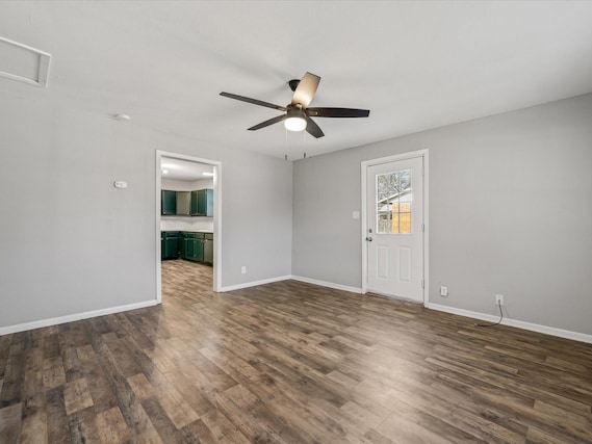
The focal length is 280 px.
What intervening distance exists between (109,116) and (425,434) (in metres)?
4.56

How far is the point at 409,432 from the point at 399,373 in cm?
63

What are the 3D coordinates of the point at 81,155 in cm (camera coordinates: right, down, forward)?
(-264, -82, 353)

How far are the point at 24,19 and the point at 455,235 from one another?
14.9 feet

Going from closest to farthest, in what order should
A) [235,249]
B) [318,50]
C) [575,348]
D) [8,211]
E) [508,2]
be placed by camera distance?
[508,2], [318,50], [575,348], [8,211], [235,249]

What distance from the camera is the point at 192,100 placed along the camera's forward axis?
3.06m

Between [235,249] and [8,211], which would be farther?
[235,249]

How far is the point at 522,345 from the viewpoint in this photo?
2.60 m

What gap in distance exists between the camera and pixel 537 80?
8.11ft

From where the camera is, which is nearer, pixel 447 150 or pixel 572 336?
pixel 572 336

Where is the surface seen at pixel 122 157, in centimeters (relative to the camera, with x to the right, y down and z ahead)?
(-233, -87, 383)

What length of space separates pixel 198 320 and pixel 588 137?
4.72 metres

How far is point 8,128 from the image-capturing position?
3103mm

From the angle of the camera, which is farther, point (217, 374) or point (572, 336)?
point (572, 336)

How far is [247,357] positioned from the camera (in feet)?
8.15

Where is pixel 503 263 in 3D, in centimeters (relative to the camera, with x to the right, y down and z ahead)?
(247, 50, 317)

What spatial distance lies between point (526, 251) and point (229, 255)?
427 cm

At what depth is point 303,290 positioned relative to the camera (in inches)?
192

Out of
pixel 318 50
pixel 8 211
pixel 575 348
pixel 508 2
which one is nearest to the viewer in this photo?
pixel 508 2

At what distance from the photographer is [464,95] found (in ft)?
9.15

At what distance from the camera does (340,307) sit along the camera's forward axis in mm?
3927

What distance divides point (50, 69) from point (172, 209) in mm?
6260

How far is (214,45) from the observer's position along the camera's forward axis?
2108 mm
